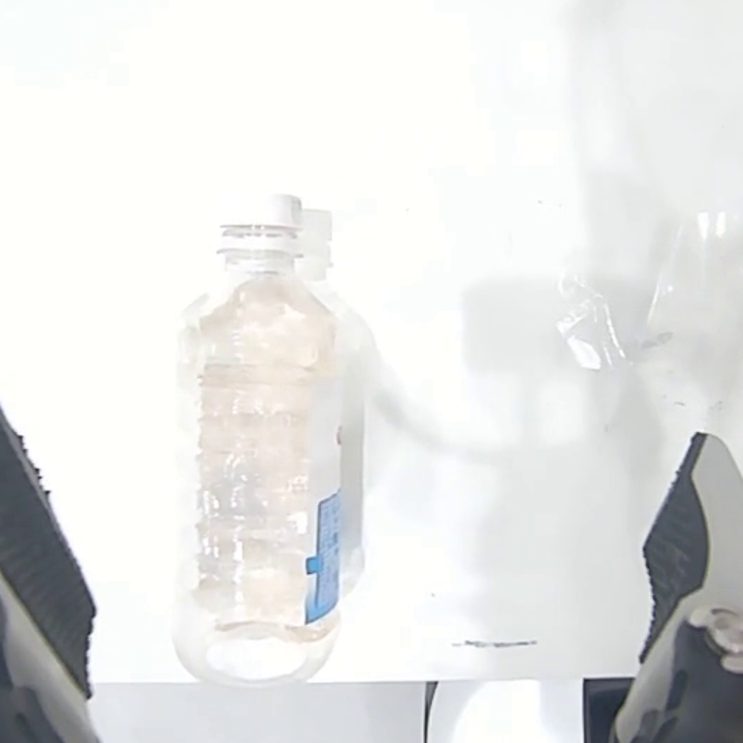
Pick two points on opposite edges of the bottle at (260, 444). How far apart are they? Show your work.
Actual size ~ 17.3 cm
Edge pixels: (256, 683), (265, 201)
Apparent size = sqrt((265 - 256)**2 + (683 - 201)**2) = 482 px
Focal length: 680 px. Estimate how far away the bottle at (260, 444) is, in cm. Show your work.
Distance from the camera = focal length * actual size / apparent size = 680 * 17.3 / 482 = 24.4 cm
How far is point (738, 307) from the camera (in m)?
0.26
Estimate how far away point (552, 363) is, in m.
0.28
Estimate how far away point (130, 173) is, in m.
0.28
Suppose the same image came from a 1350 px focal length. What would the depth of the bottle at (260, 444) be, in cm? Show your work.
Distance from the camera = focal length * actual size / apparent size = 1350 * 17.3 / 482 = 48.5 cm
